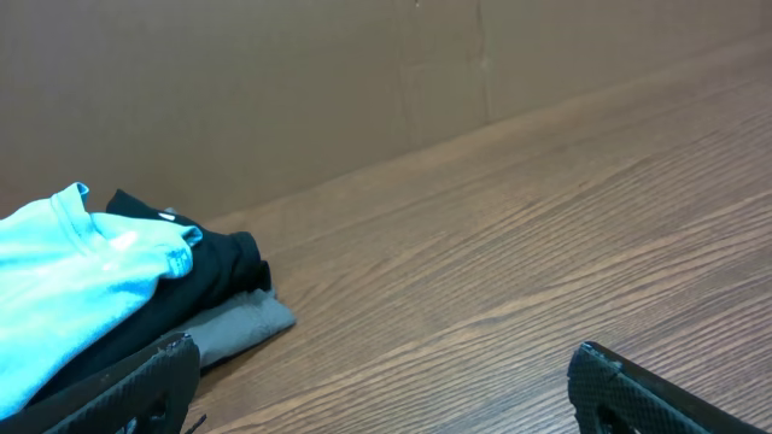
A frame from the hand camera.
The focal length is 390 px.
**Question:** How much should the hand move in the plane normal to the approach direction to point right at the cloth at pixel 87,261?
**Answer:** left 9.3 inches and down 3.6 inches

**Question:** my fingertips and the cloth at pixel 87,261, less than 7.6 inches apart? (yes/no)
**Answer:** no

